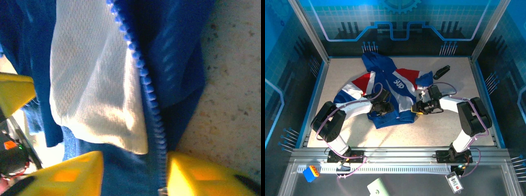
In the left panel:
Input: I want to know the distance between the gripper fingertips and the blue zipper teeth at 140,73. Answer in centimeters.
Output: 5.0 centimeters from the fingertips.
